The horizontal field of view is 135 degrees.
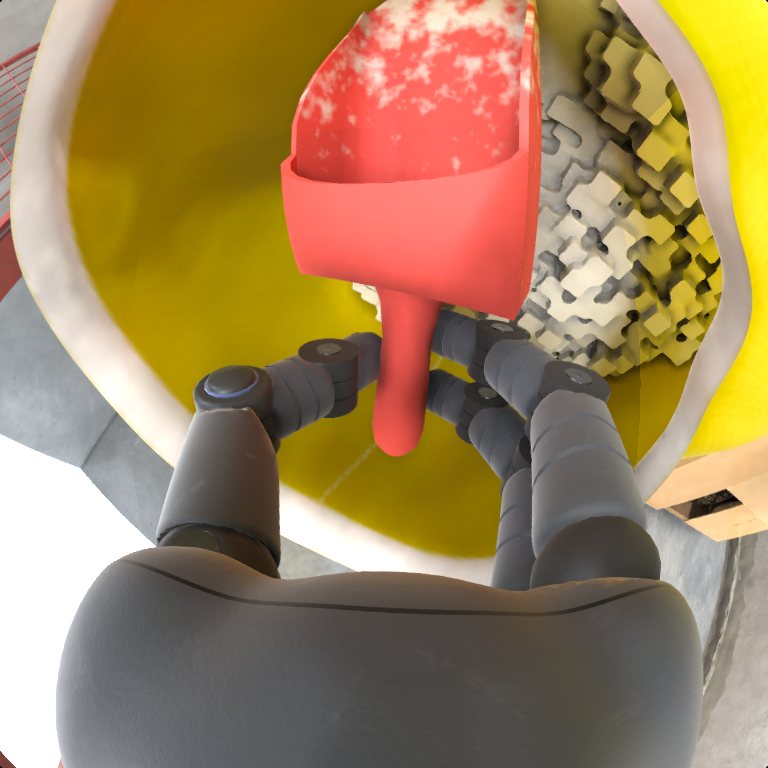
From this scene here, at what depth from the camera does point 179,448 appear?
0.436 feet

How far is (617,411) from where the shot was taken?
0.589 ft

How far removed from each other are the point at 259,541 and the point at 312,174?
0.411ft

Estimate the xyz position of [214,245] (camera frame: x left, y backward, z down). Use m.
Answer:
(0.094, -0.153, -0.077)

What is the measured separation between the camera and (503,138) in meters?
0.10

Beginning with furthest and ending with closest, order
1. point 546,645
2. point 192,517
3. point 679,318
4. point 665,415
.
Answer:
point 665,415
point 679,318
point 192,517
point 546,645

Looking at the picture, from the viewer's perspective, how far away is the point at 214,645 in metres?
0.02

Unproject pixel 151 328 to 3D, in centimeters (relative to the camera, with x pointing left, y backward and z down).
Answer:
(10.6, -12.2, -2.5)

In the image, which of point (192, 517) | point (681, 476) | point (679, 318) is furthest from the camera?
point (681, 476)

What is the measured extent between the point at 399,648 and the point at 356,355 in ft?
0.35

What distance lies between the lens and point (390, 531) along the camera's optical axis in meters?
0.16

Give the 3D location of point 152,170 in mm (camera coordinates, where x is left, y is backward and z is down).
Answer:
(104, -98, -96)

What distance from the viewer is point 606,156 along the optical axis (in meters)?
0.10

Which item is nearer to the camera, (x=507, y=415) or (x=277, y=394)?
(x=277, y=394)

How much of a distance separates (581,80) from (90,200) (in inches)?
8.27

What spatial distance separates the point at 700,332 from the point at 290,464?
255mm

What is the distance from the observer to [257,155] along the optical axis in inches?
5.84

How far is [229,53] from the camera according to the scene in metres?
0.08

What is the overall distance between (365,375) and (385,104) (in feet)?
0.41

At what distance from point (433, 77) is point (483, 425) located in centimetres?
14.8

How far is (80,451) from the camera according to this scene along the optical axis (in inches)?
77.46

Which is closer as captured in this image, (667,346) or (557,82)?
(557,82)

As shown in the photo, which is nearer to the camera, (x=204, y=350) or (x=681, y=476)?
(x=204, y=350)
